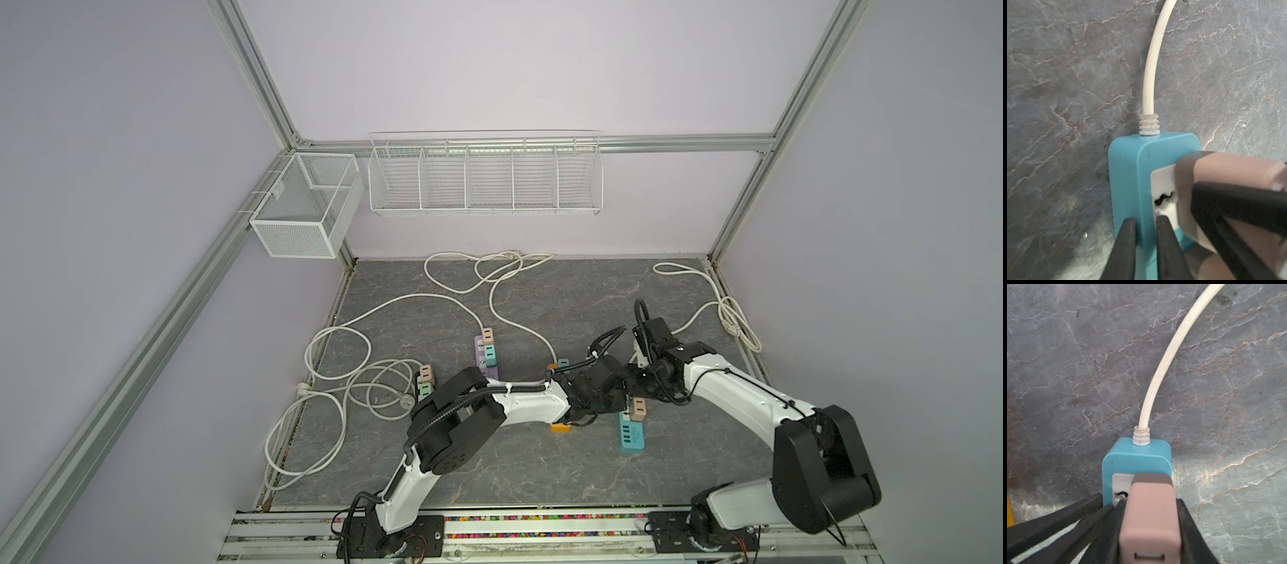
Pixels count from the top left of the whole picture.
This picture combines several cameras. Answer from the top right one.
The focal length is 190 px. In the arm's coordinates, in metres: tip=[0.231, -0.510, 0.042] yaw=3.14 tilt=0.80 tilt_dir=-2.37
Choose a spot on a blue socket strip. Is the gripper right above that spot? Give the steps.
Blue socket strip: pixel (1131, 165)
Going straight down, the gripper lands at: (1117, 214)
Offset right in the picture: about -0.005 m (measured parallel to the ground, though from here the point appears right of the landing spot)
Offset up in the picture: about 0.030 m
Picture right, in the arm's axes = (cos(yaw), sin(yaw)) = (cos(3.14), sin(3.14)) = (-1.000, 0.002)
Picture up, in the arm's axes = (-sin(yaw), cos(yaw)) = (-0.002, -1.000)
Move = offset right * picture right + offset up * picture up = -0.005 * (-1.000, 0.002) + 0.030 * (-0.002, -1.000) = (0.005, -0.030) m
New position = tip + move = (0.231, -0.510) + (0.005, -0.030) = (0.236, -0.540) m
Distance to move = sqrt(0.005^2 + (-0.030)^2) = 0.030 m
Lined up (within 0.02 m)? 0.030 >= 0.02, so no
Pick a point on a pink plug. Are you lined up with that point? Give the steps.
Pink plug: pixel (1233, 170)
Going straight down, the gripper lands at: (1117, 214)
Offset right in the picture: about 0.023 m
Offset up in the picture: about 0.030 m
Picture right, in the arm's axes = (cos(yaw), sin(yaw)) = (cos(3.14), sin(3.14)) = (-1.000, 0.002)
Picture up, in the arm's axes = (-sin(yaw), cos(yaw)) = (-0.002, -1.000)
Move = offset right * picture right + offset up * picture up = 0.023 * (-1.000, 0.002) + 0.030 * (-0.002, -1.000) = (-0.023, -0.030) m
New position = tip + move = (0.231, -0.510) + (-0.023, -0.030) = (0.208, -0.540) m
Distance to move = sqrt((-0.023)^2 + (-0.030)^2) = 0.038 m
Lined up (within 0.02 m)? 0.038 >= 0.02, so no
